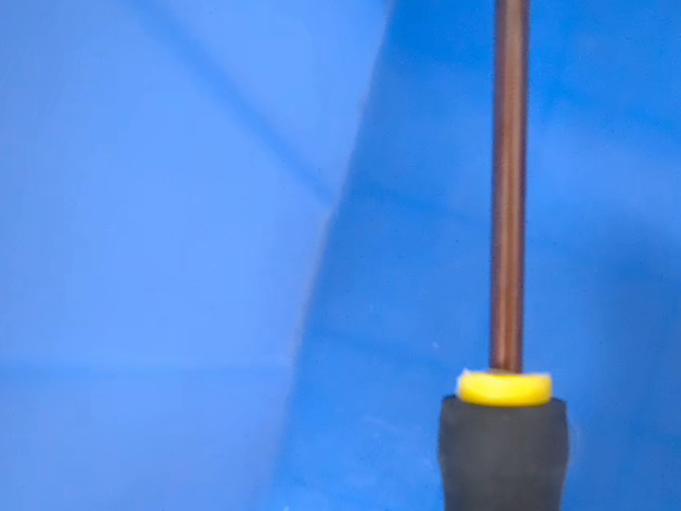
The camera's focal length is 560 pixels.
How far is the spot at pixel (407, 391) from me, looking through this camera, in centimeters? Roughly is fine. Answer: Somewhere near 13 cm.
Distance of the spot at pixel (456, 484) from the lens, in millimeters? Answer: About 73 mm from the camera.
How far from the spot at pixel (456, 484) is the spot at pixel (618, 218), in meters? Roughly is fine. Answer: They're about 0.08 m apart.
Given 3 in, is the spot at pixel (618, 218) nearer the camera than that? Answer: nope
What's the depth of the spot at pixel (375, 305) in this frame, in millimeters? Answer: The spot at pixel (375, 305) sits about 139 mm away.
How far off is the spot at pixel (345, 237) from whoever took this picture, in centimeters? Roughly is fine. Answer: Somewhere near 14 cm.
